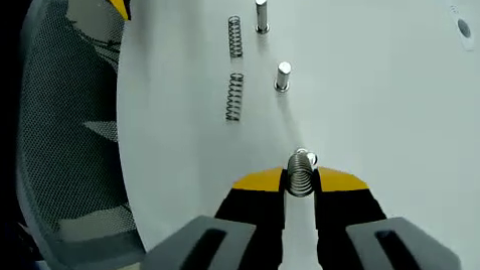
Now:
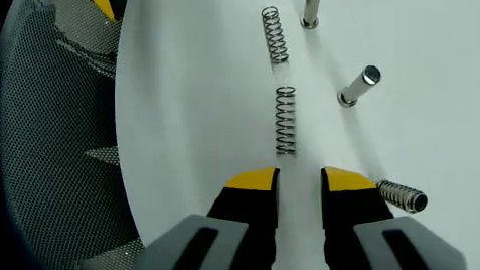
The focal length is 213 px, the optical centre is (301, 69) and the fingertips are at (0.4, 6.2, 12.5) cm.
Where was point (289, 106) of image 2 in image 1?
[238, 87]
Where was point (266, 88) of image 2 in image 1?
[224, 74]
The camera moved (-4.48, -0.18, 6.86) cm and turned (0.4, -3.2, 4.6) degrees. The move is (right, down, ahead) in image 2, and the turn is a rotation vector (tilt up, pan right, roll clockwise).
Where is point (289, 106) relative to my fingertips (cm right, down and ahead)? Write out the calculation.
Same point in image 1: (238, 87)
Lens distortion: small
Without the rotation = (238, 87) rotated by (-0.4, 3.2, -4.6) degrees = (252, 93)
Parallax in x = 252 - 289 = -37 px
Pixels from centre = 252 - 301 = -49 px
Depth = (focal length * move right - pixels from centre * move ahead) / parallax = (213 * (-4.48) - (-49) * 6.86) / (-37) = (-954.24 - (-336.14)) / (-37) = -618.1 / (-37) = 16.7 cm
Right of the camera = (x - centre x) * depth / focal length = (289 - 301) * 16.7 / 213 = -0.9 cm
Down from the camera = (y - centre y) * depth / focal length = (106 - 69) * 16.7 / 213 = 2.9 cm
From the fingertips = (right, down, depth) - fingertips = (-0.9, 2.9, 16.7) - (0.4, 6.2, 12.5) = (-1.3, -3.3, 4.2) cm
Between the fingers? no
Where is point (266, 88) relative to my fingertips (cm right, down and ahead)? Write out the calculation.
Same point in image 1: (224, 74)
Lens distortion: too large to triangulate
Estimated depth ≈ 17.1 cm
Right of the camera = (x - centre x) * depth / focal length = (266 - 301) * 17.1 / 213 = -2.8 cm
Down from the camera = (y - centre y) * depth / focal length = (88 - 69) * 17.1 / 213 = 1.5 cm
From the fingertips = (right, down, depth) - fingertips = (-2.8, 1.5, 17.1) - (0.4, 6.2, 12.5) = (-3.2, -4.7, 4.6) cm
Between the fingers? no
